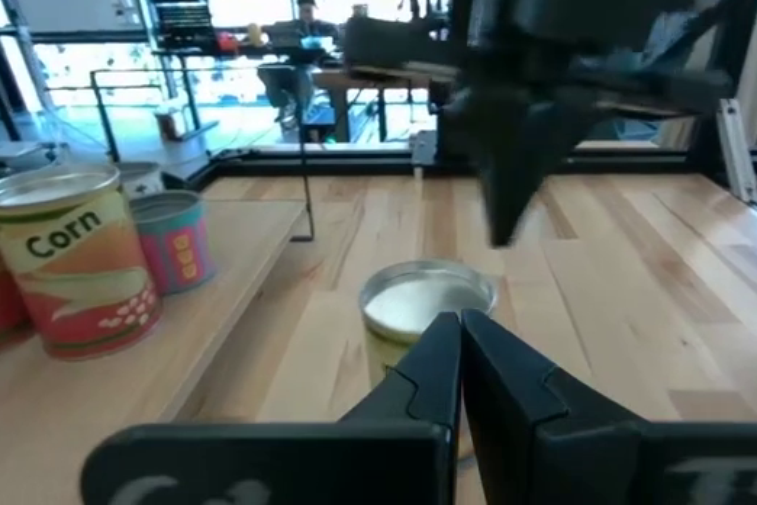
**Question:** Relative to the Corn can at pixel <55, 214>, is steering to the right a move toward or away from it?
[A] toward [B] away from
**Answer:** [B]

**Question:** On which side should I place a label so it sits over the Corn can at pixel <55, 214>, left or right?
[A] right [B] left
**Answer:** [B]

